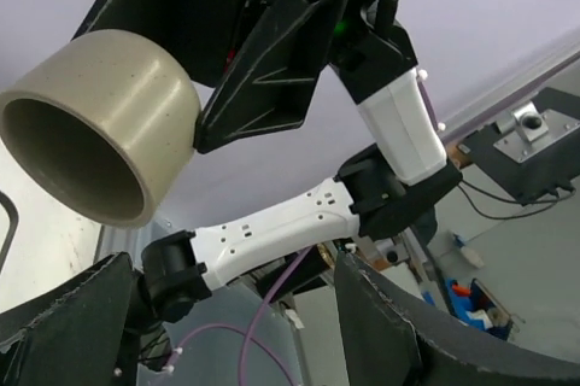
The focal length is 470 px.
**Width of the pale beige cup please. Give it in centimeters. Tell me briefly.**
Somewhere near 7.0 centimetres.

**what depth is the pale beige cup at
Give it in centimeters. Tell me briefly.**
13.7 centimetres from the camera.

